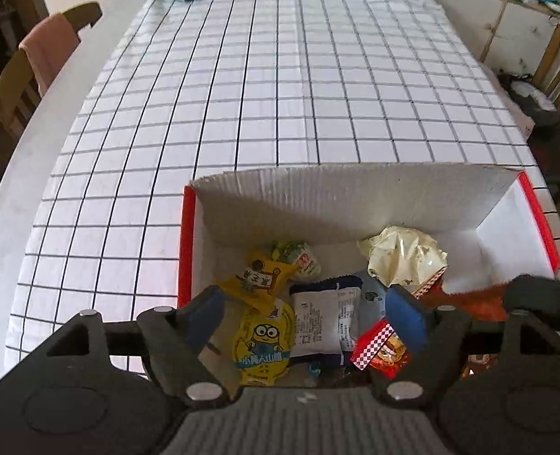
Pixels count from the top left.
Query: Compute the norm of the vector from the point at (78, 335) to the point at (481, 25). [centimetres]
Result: Around 113.6 centimetres.
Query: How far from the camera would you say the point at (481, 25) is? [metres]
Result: Its depth is about 0.758 metres.
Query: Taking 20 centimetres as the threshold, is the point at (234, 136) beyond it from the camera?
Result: yes
